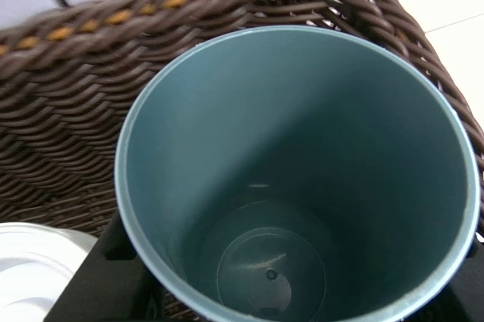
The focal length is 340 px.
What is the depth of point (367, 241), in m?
0.108
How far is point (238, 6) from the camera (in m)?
0.129
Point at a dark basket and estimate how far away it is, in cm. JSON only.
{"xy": [25, 89], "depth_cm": 12.6}
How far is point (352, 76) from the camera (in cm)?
8.6
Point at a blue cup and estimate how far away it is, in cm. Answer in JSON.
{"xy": [298, 185], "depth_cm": 13.4}
